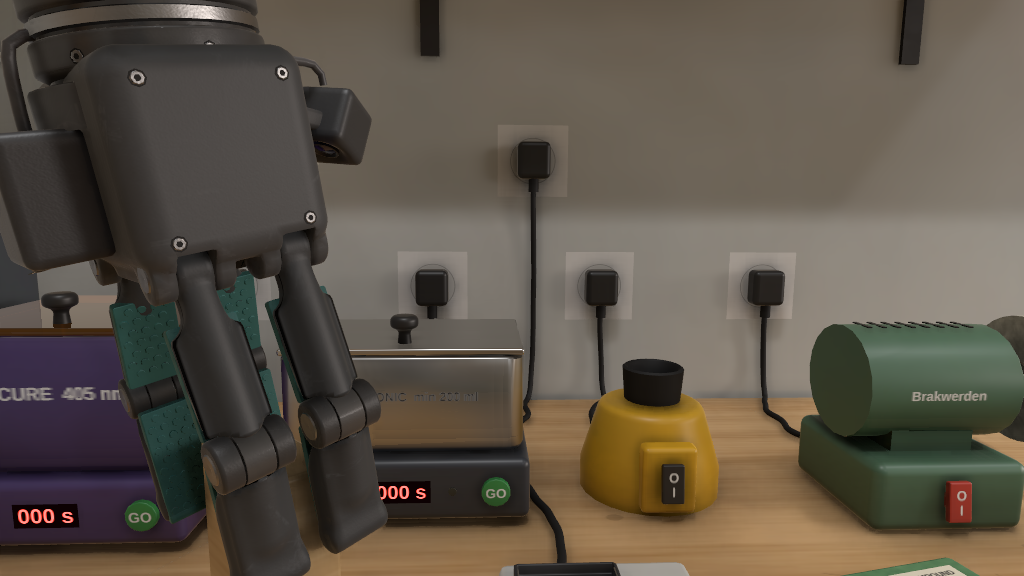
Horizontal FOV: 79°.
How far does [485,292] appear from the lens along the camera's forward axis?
2.349ft

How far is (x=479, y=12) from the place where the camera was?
26.50 inches

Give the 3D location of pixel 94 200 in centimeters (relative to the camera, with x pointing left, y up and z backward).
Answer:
(11.4, 2.4, -17.2)

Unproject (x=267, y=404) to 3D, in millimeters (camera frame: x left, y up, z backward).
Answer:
(73, -35, -188)

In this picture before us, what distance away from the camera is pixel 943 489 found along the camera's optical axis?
1.418 feet

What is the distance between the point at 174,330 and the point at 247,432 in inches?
1.39

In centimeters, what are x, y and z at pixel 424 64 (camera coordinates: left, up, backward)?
(9.4, 24.1, -67.8)

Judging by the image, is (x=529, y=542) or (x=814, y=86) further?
(x=814, y=86)

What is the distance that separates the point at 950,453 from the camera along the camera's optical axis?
1.477 feet

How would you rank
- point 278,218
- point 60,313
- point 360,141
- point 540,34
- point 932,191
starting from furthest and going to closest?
point 932,191 → point 540,34 → point 60,313 → point 360,141 → point 278,218

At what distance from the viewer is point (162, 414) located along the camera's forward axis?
23.4 centimetres

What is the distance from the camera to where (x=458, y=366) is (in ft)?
1.425

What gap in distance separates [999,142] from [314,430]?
0.841 metres

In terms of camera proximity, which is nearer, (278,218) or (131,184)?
(131,184)

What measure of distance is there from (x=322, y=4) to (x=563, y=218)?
0.343 metres

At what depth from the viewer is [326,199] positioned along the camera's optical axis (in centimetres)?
69.3

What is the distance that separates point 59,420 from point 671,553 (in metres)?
0.403

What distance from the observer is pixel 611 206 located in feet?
2.327

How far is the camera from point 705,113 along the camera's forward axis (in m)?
0.700

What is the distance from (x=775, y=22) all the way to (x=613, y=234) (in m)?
0.290

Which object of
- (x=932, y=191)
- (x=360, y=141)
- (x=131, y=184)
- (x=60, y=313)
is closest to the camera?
(x=131, y=184)

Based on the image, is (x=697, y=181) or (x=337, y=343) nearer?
(x=337, y=343)

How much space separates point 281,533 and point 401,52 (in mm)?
587
